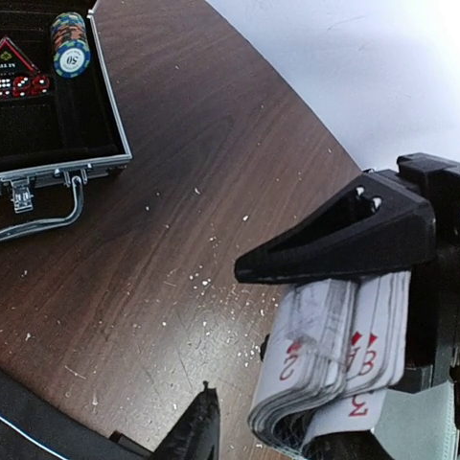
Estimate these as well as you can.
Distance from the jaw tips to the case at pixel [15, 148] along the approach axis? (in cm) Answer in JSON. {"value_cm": 14.9}
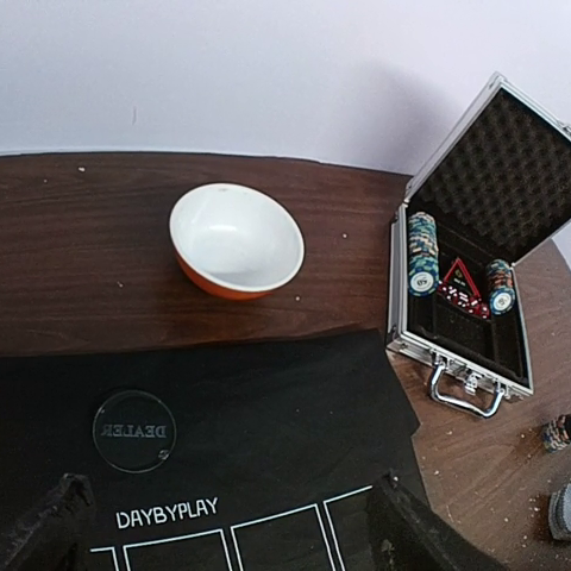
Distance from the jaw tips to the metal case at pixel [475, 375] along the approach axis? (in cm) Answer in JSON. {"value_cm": 23.0}
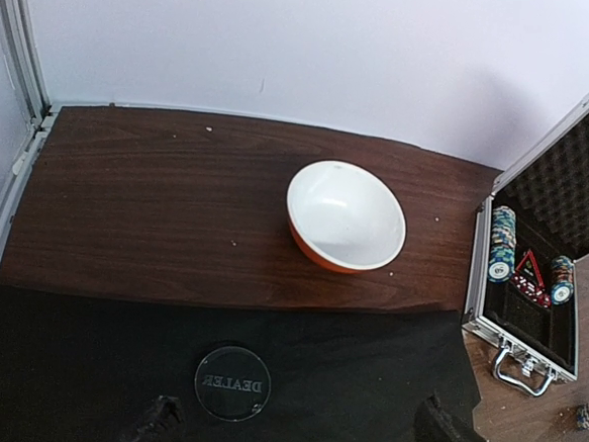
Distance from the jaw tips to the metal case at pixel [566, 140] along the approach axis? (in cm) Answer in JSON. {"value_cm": 28.3}
